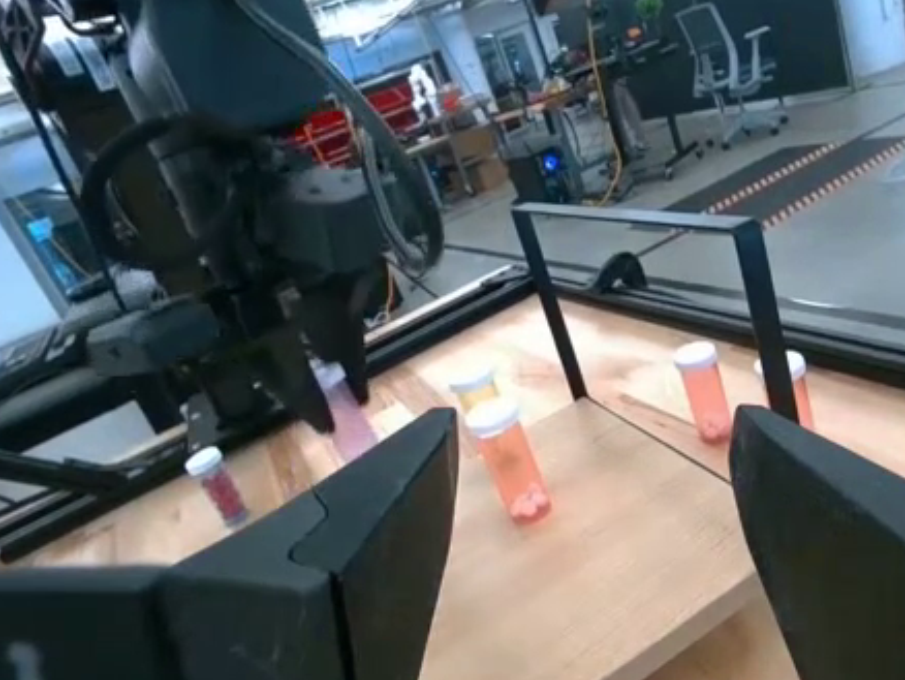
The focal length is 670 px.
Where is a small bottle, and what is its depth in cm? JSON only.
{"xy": [492, 420], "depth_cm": 35.5}
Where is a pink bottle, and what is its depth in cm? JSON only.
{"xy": [354, 433], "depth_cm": 39.6}
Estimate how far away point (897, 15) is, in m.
4.432
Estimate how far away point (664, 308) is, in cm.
65.4
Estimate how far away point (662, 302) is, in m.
0.666
